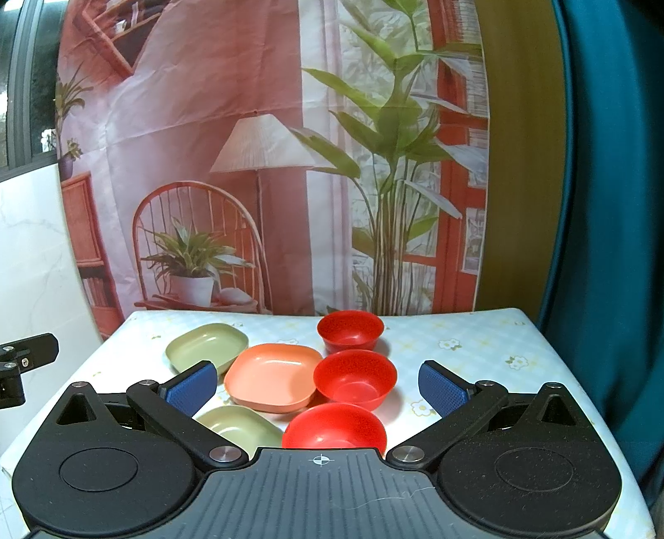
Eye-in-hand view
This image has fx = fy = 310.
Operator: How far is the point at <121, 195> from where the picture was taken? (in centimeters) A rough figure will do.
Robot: 64
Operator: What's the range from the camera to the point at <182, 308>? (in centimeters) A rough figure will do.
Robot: 74
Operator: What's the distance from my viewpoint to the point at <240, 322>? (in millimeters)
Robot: 607
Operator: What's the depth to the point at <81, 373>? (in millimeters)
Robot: 420
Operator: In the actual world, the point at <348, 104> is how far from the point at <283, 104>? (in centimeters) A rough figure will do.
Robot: 12
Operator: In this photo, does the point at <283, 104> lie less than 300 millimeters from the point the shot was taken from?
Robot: Nope.
